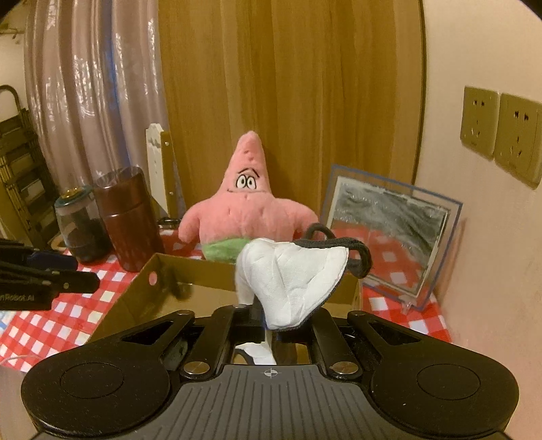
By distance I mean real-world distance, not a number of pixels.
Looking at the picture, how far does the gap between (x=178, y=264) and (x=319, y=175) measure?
0.31 m

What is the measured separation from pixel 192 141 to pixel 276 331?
47.7cm

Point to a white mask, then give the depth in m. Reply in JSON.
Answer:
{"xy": [298, 278], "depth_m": 0.085}

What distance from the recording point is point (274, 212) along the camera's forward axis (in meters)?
0.41

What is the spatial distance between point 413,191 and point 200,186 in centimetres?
41.3

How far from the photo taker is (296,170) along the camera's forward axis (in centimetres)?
48.5

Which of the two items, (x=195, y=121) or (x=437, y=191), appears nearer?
(x=437, y=191)

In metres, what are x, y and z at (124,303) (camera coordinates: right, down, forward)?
(-0.222, 0.105, 0.330)

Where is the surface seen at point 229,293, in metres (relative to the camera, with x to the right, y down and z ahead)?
(-0.067, 0.098, 0.407)

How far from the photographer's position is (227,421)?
0.132 feet

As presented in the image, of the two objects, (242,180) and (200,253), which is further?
(200,253)

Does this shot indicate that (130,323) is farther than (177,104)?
No

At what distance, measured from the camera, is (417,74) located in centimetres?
33.6

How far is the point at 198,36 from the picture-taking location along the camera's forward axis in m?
0.35

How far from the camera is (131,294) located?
0.35m

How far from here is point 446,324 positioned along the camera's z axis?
320 millimetres

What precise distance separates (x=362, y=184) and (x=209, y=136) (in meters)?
0.30

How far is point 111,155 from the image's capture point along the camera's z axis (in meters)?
1.35
